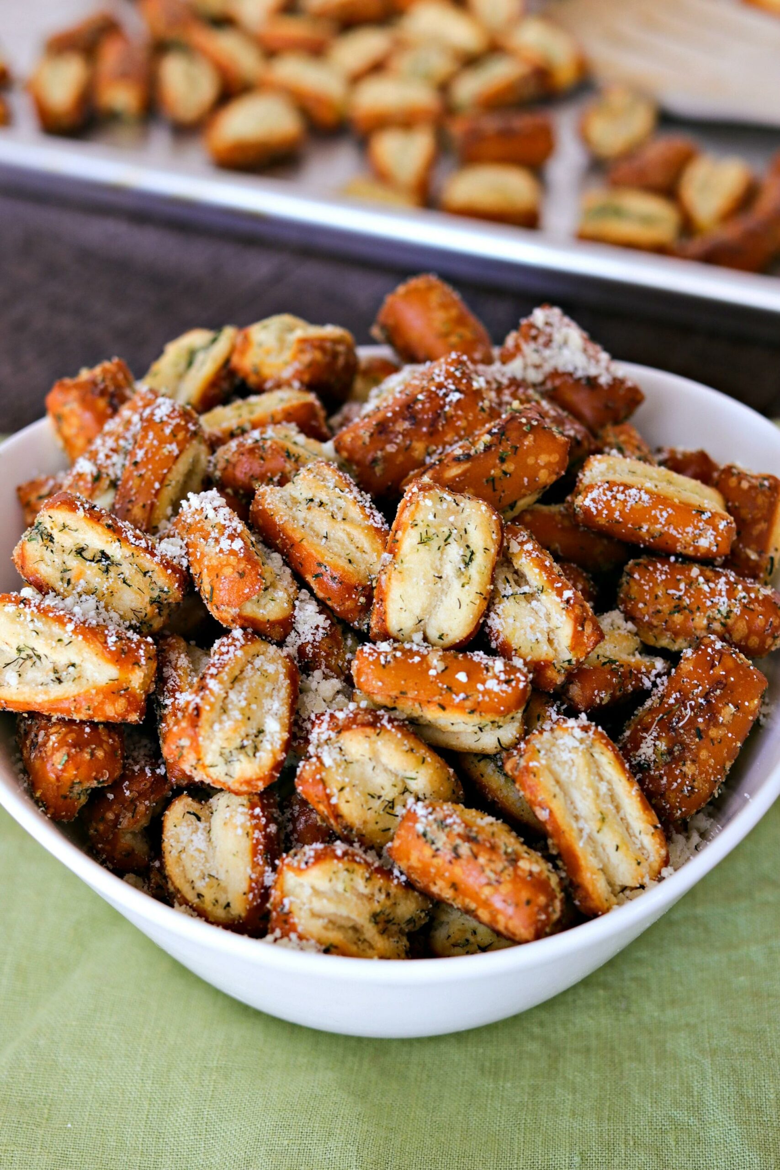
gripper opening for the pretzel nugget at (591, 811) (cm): 1.6
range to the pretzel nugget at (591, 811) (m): 0.252
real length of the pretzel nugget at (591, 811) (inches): 1.1
